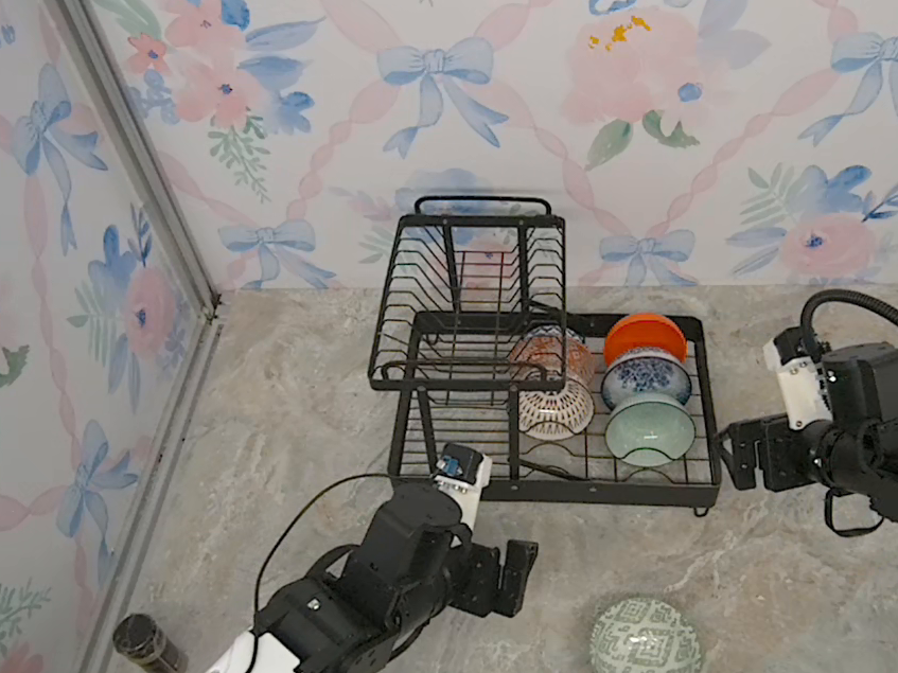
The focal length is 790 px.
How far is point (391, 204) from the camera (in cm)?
114.1
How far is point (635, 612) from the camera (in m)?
0.872
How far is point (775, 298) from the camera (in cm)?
123.7
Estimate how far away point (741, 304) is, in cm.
122.8
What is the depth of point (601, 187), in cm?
111.9
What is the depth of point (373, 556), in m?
0.593
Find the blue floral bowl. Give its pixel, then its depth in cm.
(645, 373), 107.3 cm
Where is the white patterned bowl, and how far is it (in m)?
(562, 413), 1.058 m
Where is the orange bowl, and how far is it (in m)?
(638, 332), 1.073 m
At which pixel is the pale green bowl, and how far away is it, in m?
(651, 430), 1.007 m
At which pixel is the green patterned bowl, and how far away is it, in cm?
(646, 653), 87.3 cm
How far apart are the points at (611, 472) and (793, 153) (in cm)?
49.9
